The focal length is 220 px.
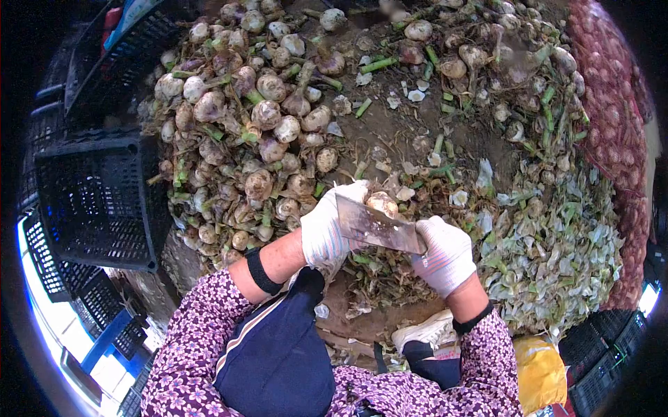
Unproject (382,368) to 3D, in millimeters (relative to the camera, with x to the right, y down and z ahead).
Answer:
(83, 351, 357)

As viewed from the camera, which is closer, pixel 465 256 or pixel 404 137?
pixel 465 256

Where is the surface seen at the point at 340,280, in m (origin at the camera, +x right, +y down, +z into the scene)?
(-0.010, 0.192, 0.523)

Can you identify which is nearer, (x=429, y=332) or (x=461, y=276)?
(x=461, y=276)

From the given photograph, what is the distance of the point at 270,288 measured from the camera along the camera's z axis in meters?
0.27

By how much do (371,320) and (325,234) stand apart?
456 millimetres

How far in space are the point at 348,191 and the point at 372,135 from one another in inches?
7.67

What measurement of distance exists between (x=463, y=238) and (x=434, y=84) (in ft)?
1.06

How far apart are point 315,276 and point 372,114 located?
0.32 meters

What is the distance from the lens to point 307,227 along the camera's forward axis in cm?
25.8

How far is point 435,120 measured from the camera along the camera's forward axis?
0.40 m

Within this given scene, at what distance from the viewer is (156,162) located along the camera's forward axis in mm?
341

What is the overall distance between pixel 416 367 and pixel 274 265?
0.55 metres

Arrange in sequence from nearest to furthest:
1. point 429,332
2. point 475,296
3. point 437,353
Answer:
point 475,296 < point 429,332 < point 437,353

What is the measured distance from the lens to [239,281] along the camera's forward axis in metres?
0.25

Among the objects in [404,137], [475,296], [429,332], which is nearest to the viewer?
[475,296]

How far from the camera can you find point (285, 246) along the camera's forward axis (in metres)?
0.26

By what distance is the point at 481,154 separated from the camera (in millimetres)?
413

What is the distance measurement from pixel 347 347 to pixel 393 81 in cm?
73.5

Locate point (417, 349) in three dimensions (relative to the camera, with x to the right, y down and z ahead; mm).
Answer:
(208, 410, 482)

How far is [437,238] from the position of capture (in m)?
0.26

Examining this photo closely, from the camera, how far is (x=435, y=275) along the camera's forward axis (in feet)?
0.88
